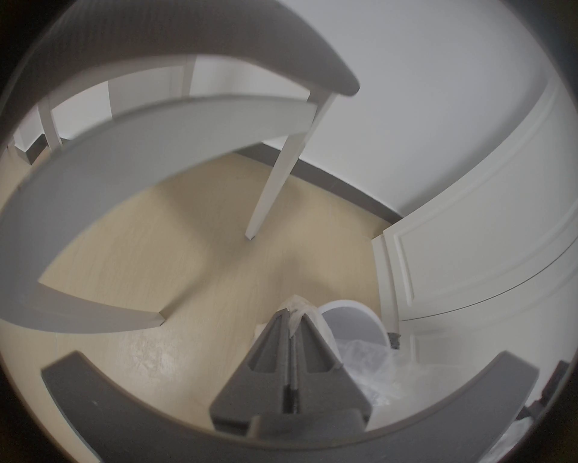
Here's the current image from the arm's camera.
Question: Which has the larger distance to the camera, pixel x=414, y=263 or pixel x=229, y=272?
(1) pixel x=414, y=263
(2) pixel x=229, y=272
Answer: (1)

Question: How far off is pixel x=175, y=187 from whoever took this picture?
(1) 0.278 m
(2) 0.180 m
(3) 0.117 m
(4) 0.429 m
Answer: (4)

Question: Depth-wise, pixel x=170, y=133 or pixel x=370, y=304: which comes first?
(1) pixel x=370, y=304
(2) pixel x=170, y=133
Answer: (2)

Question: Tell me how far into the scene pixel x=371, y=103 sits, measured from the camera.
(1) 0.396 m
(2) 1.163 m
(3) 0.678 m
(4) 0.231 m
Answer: (1)

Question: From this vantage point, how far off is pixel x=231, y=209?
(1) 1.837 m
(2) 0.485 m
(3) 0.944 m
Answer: (2)

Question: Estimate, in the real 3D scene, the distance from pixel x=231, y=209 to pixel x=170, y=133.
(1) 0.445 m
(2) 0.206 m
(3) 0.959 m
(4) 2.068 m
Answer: (1)

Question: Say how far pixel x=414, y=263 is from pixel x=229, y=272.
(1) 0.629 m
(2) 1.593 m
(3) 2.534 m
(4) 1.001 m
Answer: (1)

